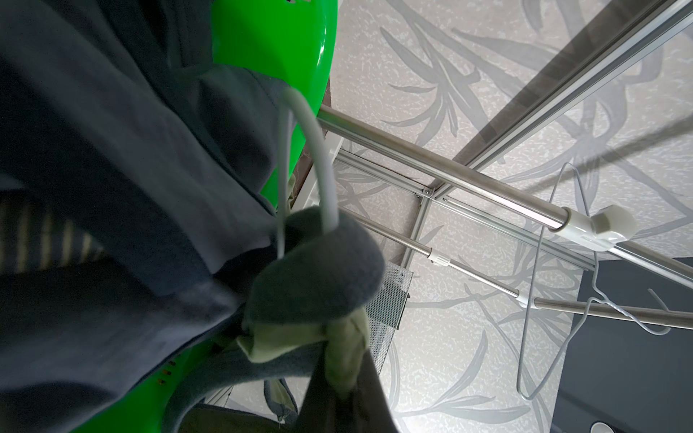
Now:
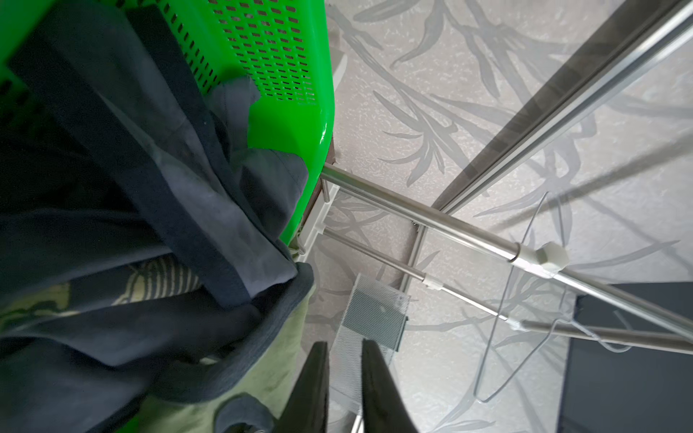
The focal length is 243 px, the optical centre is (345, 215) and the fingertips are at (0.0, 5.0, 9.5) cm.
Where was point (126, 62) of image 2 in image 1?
out of view
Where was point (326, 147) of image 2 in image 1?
[324, 75]
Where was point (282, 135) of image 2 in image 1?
[263, 54]
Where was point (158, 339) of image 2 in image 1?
out of view
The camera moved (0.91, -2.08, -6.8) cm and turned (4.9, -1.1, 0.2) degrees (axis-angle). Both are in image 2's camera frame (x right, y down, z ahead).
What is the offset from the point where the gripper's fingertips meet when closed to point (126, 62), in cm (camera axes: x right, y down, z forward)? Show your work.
Match in image 1: out of view, so can't triangulate
Depth ≈ 12.5 cm
Right of the camera ≈ -11.3 cm
Down from the camera ≈ -7.4 cm
Offset = (right, down, depth) − fingertips = (-11.3, -7.4, 12.5) − (0.0, 5.0, 9.5) = (-11.3, -12.4, 3.0) cm
Is that point where the fingertips would close? no
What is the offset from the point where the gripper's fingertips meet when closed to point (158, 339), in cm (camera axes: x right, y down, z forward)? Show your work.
Match in image 1: out of view, so can't triangulate
Depth ≈ 12.3 cm
Right of the camera ≈ -9.5 cm
Down from the camera ≈ 5.9 cm
Offset = (right, down, depth) − fingertips = (-9.5, 5.9, 12.3) − (0.0, 5.0, 9.5) = (-9.5, 0.9, 2.8) cm
Is that point where the fingertips would close? no
